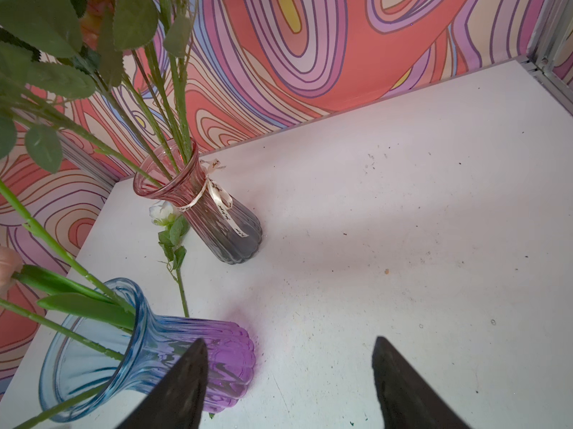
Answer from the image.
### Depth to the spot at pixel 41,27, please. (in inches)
~6.4 in

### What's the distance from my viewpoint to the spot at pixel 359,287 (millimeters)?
~359 mm

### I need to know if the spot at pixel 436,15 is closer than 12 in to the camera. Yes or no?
No

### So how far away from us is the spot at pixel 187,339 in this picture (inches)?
~10.2 in

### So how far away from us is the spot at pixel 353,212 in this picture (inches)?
~16.9 in

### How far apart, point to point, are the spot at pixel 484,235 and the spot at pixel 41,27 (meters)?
~0.497 m

